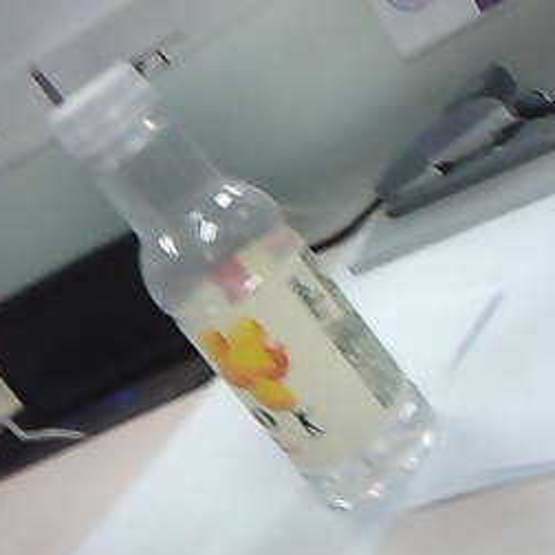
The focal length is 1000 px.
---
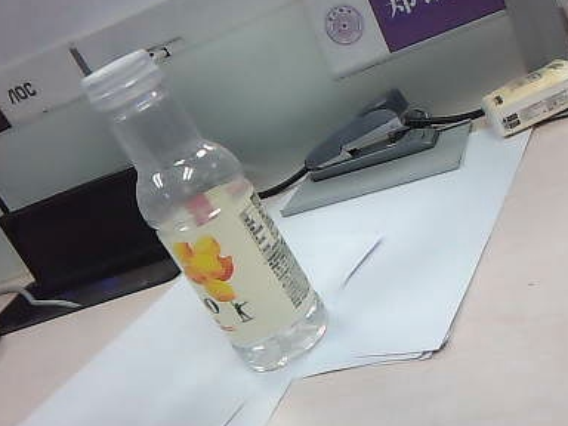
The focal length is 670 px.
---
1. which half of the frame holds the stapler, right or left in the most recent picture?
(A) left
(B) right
(B)
